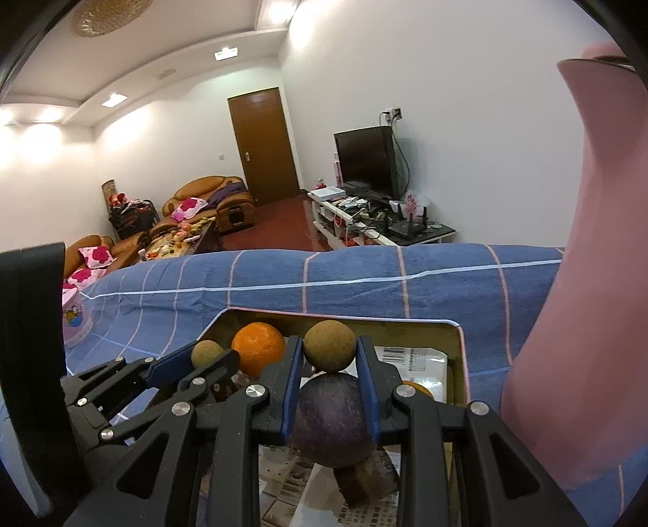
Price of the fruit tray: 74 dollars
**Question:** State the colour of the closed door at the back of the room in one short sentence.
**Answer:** The door is brown.

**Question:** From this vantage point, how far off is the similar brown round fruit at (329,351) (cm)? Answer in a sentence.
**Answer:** The similar brown round fruit at (329,351) has a depth from the camera of 11 centimeters.

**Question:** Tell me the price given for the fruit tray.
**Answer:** 74 dollars

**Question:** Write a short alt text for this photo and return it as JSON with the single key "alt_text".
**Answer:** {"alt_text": "A black gripper reaches over a tray of fruit on a blue striped cloth, with a living room in the background."}

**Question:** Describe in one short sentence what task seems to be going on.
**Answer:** A gripper seems to be picking up a piece of fruit from a tray.

